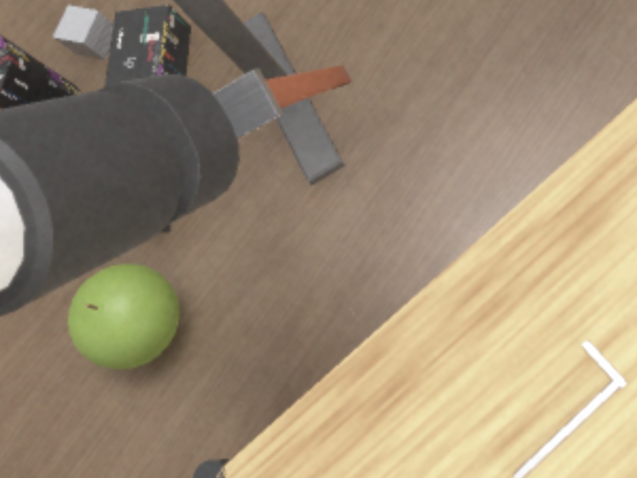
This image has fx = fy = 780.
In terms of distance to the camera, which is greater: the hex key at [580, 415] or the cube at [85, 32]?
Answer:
the cube
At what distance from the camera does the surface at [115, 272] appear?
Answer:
about 0.583 meters
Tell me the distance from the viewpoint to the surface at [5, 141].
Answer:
about 0.250 meters
